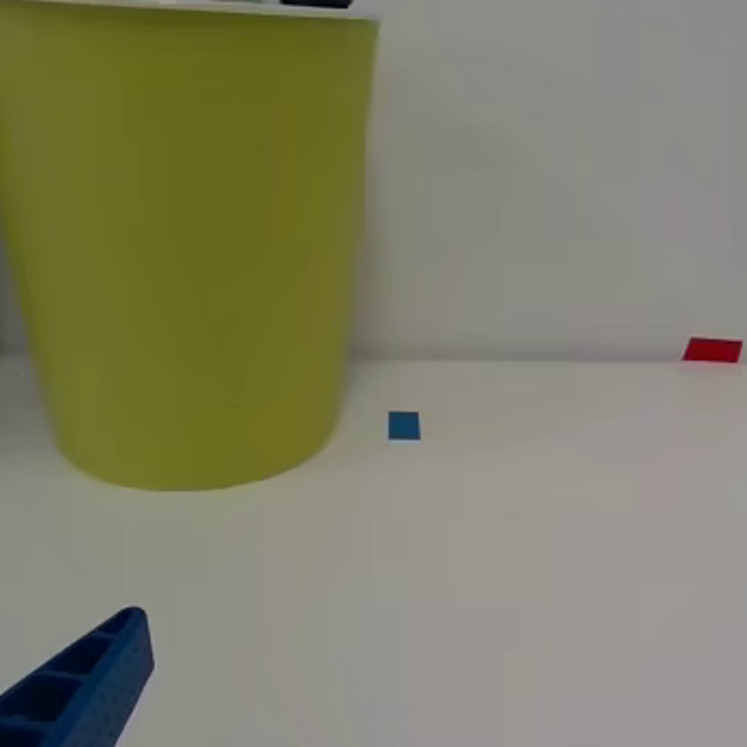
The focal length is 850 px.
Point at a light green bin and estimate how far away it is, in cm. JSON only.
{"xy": [183, 237], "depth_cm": 36.7}
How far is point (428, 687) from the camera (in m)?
0.32
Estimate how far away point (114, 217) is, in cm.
35.9
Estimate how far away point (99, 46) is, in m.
0.32
